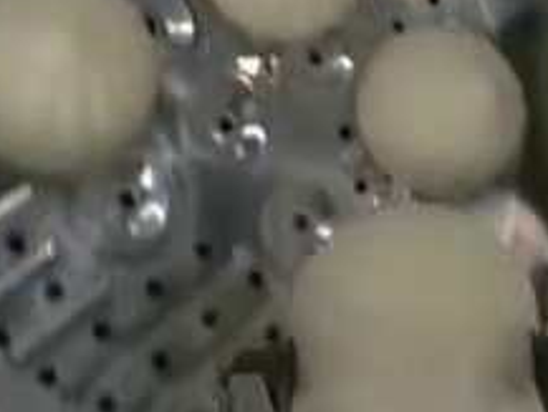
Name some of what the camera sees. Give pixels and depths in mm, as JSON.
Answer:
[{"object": "tray", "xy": [8, 281], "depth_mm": 321}]

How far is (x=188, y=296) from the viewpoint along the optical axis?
13.30 inches

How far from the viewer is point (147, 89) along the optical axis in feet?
1.032

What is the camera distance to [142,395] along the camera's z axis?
1.077 feet

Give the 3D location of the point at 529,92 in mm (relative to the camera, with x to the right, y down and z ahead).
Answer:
(111, -49, 349)

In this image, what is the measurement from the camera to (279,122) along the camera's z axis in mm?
356

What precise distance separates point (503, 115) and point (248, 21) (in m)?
0.110

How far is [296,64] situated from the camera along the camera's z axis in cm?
36.2

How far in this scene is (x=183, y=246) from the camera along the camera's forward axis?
0.339 meters

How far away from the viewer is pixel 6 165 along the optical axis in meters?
0.322

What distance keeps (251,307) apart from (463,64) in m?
0.131

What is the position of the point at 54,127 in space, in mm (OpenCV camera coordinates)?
(-75, -27, 299)

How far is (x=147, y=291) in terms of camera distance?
13.15 inches
